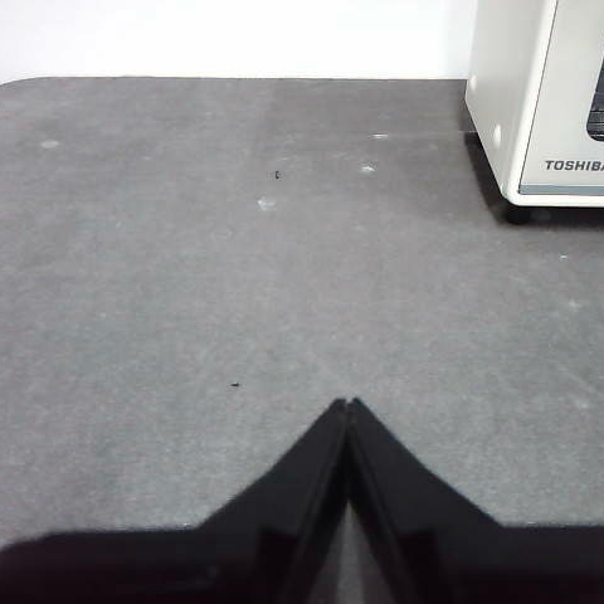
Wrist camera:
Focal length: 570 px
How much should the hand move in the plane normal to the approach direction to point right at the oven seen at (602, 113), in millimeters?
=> Move the gripper 152 mm right and 57 mm up.
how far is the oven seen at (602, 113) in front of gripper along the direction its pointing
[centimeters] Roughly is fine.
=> Looks like 26 cm.
